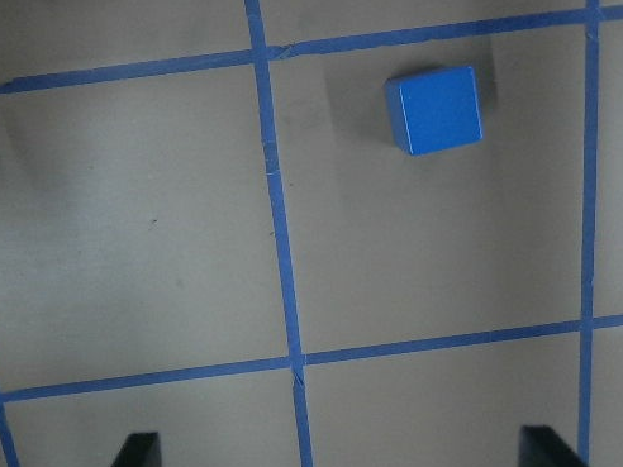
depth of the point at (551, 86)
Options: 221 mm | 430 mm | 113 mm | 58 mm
430 mm
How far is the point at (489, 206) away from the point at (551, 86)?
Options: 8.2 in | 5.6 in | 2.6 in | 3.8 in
3.8 in
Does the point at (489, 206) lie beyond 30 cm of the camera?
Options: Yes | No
Yes
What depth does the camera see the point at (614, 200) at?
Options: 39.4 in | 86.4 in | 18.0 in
18.0 in
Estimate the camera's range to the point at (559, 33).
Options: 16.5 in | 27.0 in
16.5 in
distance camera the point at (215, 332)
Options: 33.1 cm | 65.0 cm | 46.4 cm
46.4 cm
